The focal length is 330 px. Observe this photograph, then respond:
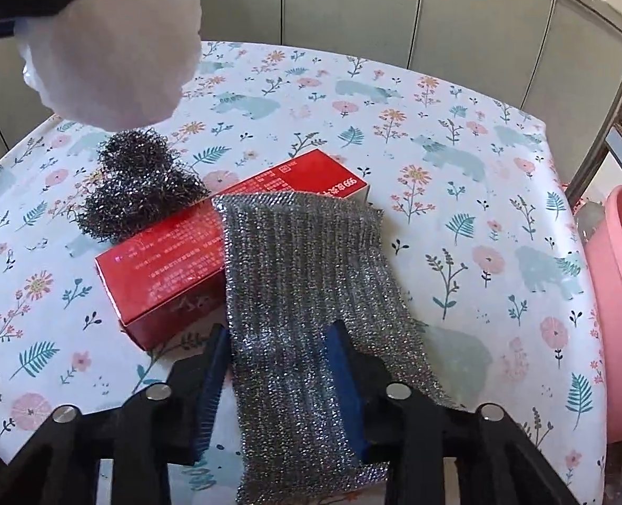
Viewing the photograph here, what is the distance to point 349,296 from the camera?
14.3 cm

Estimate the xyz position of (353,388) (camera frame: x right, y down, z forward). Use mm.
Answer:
(12, 38, 85)

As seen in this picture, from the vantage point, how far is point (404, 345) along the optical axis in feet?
0.431

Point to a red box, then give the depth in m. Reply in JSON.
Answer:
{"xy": [171, 258], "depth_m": 0.127}

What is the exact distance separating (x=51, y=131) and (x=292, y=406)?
32.7 cm

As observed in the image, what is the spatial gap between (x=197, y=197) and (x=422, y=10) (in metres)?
0.924

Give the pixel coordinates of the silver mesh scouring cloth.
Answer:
[303,279]

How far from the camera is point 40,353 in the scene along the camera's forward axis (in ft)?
0.364

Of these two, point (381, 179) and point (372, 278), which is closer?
point (372, 278)

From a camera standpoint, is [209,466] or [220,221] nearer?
[209,466]

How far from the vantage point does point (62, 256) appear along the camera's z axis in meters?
0.148

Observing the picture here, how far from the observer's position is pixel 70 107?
58mm

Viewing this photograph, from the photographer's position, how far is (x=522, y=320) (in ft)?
0.492

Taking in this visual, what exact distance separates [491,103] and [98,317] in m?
0.402

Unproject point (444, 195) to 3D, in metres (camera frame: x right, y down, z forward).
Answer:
(0.093, -0.039, 0.208)

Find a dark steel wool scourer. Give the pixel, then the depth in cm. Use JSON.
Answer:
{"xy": [139, 195], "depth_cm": 13.6}

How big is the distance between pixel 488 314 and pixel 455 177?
0.113 meters

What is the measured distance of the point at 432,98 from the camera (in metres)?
0.296

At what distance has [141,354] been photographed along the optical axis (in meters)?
0.123
